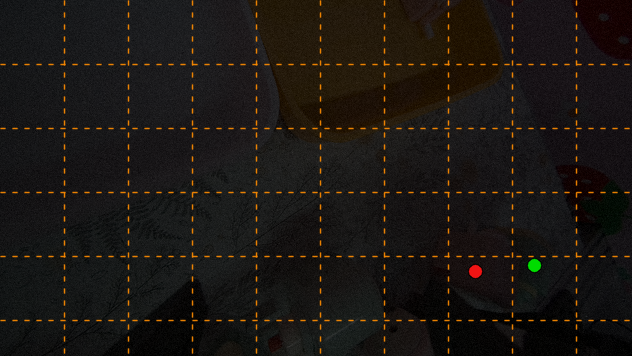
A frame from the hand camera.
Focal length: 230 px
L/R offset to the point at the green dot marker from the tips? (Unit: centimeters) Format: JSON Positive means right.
{"right_cm": 25.7}
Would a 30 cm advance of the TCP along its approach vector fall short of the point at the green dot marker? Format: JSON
{"result": false}
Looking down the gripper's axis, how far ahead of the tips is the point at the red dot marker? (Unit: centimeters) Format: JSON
{"result_cm": 11.5}
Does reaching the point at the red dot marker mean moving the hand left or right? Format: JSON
{"result": "right"}
